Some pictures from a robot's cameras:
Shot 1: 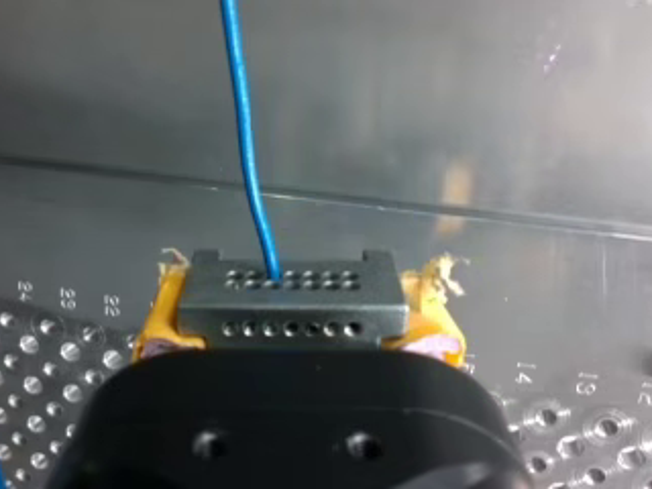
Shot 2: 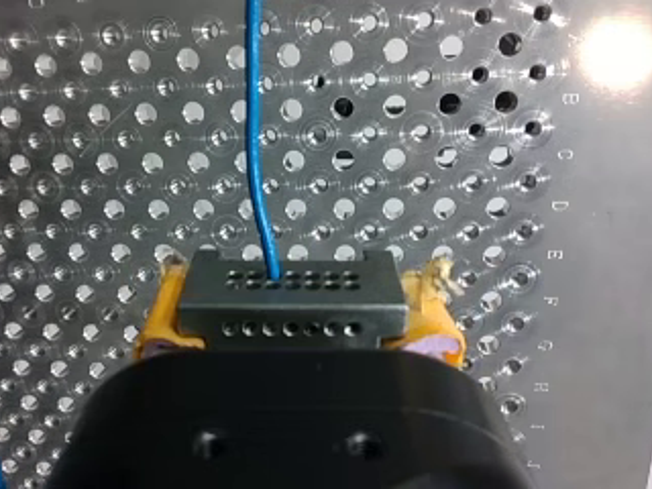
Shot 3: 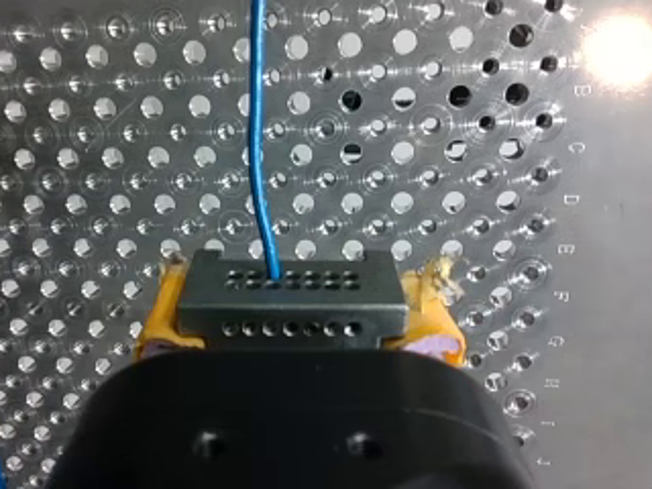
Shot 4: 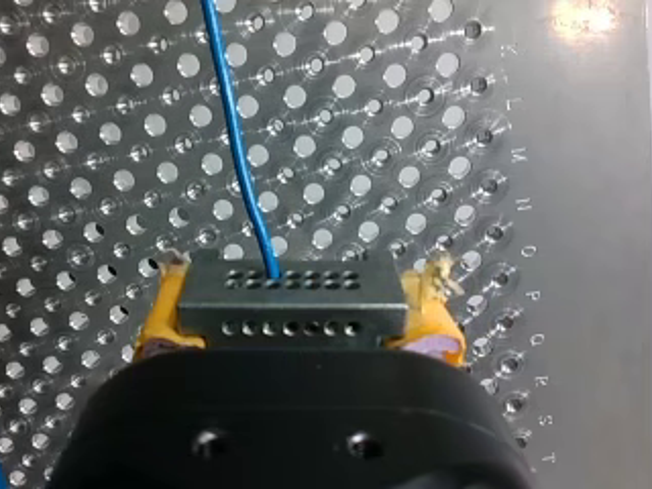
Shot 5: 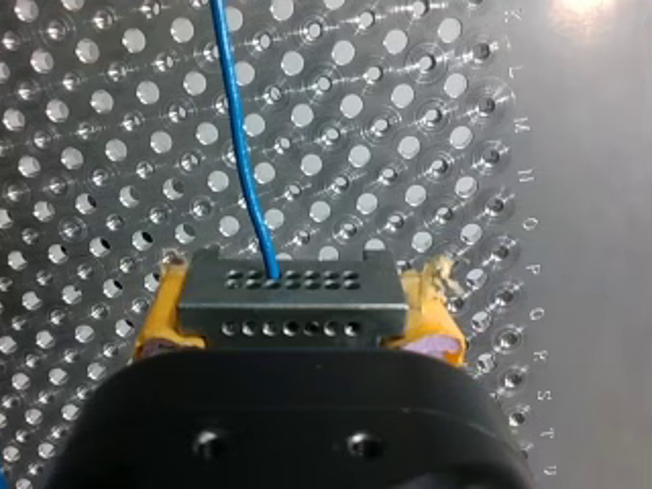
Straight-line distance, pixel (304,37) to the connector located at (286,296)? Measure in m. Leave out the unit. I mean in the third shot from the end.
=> 0.144
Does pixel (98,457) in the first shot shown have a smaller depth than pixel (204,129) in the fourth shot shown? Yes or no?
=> yes
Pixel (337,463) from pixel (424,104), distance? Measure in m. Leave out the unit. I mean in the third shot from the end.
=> 0.187
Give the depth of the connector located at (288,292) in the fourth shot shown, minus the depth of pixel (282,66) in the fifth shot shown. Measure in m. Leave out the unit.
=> -0.122
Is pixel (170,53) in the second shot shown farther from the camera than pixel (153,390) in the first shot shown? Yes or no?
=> yes
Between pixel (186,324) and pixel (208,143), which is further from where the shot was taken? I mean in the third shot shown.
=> pixel (208,143)
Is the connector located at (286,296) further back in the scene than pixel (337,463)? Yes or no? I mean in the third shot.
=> yes
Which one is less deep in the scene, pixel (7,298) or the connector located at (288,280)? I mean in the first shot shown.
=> connector located at (288,280)
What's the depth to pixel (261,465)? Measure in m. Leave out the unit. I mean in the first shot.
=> 0.069
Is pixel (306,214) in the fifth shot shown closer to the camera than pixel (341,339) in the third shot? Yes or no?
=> no
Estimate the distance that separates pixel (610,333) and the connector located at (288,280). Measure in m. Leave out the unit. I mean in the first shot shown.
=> 0.136
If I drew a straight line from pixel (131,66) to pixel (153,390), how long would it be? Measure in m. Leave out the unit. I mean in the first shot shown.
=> 0.165
